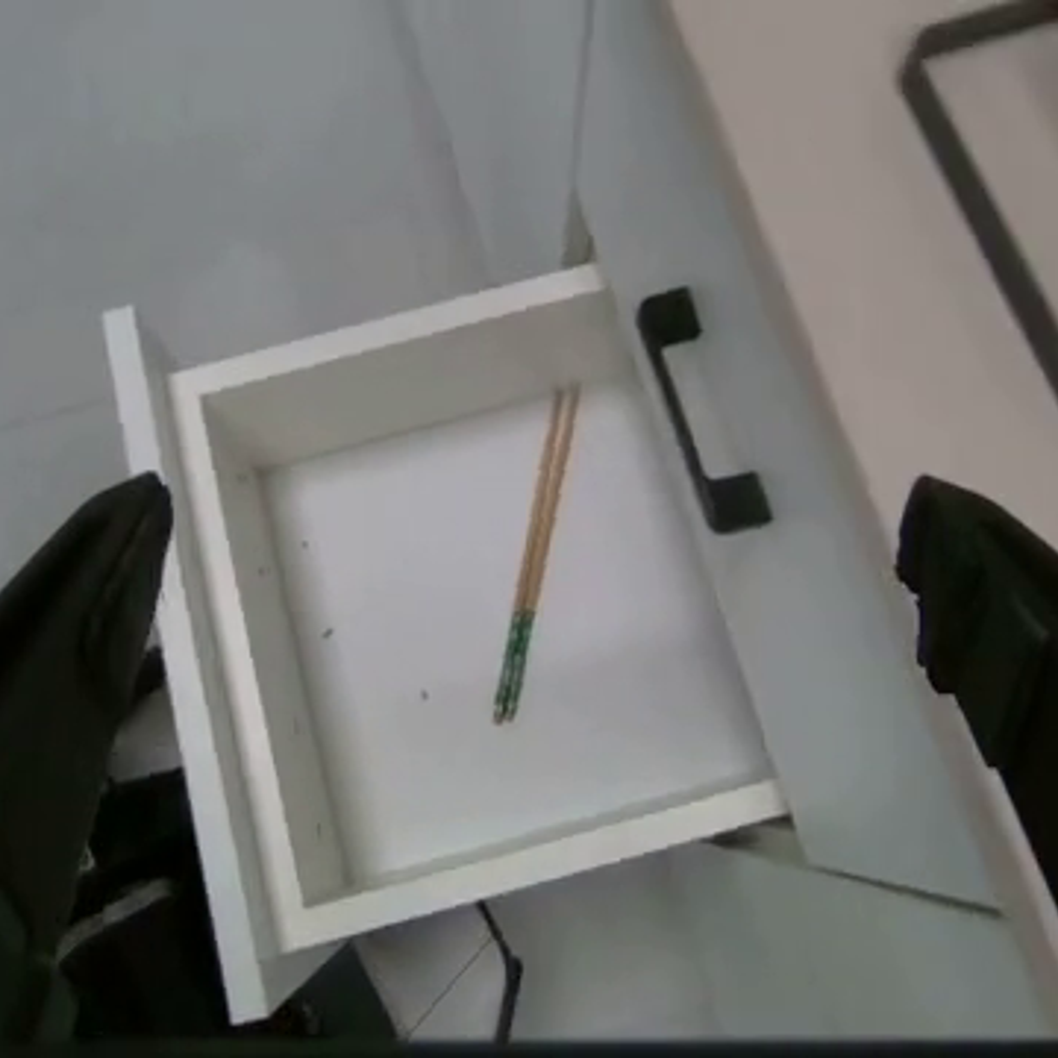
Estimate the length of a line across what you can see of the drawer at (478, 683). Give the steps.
Actual span ≈ 33.0 cm
Endpoints: (407, 315), (518, 886)
Apparent span = √((518 - 407)² + (886 - 315)²) = 582 px
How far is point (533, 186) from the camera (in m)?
0.737
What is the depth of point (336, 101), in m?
1.226
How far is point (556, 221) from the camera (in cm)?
67.7
